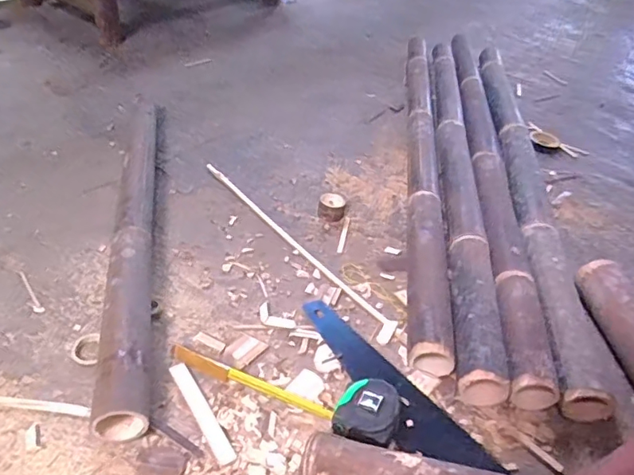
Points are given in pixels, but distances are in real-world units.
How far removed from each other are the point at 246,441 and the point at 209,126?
0.846 meters

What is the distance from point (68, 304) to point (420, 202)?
638mm

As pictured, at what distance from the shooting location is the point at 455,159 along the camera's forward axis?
46.76 inches

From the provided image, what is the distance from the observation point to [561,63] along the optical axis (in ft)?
6.578

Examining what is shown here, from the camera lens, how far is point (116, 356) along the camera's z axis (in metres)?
0.652

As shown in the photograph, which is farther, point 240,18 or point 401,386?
point 240,18

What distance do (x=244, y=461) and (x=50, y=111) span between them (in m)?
1.041

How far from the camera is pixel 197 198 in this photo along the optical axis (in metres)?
1.063

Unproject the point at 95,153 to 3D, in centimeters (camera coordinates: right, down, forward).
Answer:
(-48.1, -18.3, 114.7)

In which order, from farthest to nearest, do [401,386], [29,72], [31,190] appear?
[29,72], [31,190], [401,386]

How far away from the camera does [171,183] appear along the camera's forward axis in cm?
109.6

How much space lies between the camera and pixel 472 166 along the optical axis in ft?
3.849

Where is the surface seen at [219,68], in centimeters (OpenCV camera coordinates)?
(-28.7, -49.9, 155.4)

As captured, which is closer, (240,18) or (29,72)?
(29,72)

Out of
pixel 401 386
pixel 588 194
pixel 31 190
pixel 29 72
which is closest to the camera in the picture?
pixel 401 386

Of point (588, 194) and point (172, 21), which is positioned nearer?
point (588, 194)

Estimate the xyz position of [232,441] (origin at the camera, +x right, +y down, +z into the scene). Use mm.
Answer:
(-104, 251, 648)

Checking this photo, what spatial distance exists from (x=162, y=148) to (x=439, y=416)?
835 mm

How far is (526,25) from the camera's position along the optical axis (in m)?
2.319

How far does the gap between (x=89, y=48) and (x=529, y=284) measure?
1442mm

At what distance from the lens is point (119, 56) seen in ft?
5.140

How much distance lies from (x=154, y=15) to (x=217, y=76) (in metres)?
0.449

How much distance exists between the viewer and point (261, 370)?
746mm
